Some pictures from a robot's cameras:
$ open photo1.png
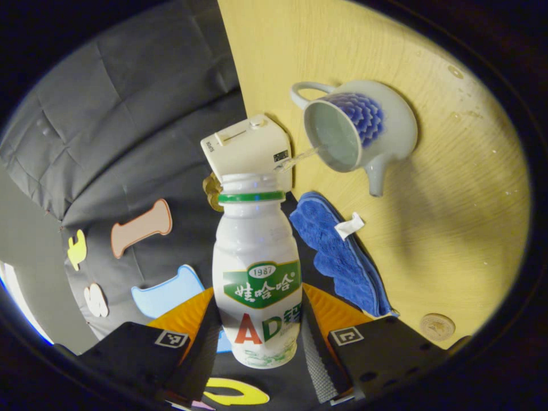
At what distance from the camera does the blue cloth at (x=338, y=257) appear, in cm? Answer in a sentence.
The blue cloth at (x=338, y=257) sits about 32.1 cm away.
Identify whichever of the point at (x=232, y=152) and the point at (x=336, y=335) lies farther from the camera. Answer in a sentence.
That's the point at (x=232, y=152).
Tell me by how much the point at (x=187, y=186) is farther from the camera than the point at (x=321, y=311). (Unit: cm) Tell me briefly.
Around 33.2 cm, I think.
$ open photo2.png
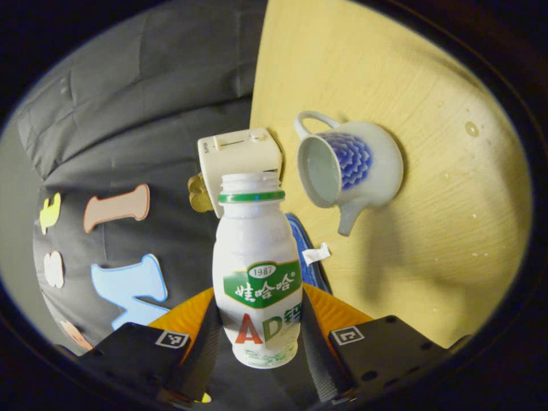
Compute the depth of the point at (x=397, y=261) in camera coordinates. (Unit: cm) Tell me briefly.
Approximately 14.7 cm.
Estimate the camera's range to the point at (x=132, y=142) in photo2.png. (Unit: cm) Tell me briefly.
37.1 cm.
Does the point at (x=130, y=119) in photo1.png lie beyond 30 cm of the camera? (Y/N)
Y
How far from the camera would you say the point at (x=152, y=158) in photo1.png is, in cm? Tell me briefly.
Somewhere near 39.9 cm.
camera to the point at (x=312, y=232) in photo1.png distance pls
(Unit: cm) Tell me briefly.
Roughly 38.2 cm.
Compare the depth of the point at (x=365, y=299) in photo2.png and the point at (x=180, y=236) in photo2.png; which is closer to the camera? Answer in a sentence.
The point at (x=365, y=299) in photo2.png is nearer the lens.
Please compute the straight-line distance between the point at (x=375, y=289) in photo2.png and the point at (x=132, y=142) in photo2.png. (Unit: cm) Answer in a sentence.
It comes to 64.1 cm.
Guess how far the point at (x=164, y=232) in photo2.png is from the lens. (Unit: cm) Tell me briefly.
39.6 cm from the camera.
